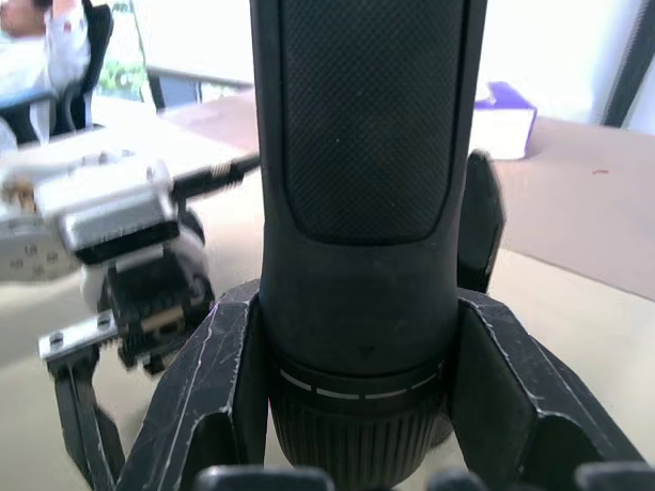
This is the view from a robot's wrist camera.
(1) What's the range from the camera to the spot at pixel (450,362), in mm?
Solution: about 83 mm
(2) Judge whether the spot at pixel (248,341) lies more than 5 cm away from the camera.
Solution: yep
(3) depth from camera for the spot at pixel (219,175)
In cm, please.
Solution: about 18.4 cm
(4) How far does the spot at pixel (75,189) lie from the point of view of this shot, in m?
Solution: about 0.155 m
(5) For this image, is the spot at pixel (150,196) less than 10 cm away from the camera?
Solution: nope
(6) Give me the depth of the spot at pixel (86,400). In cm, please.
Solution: about 16.2 cm
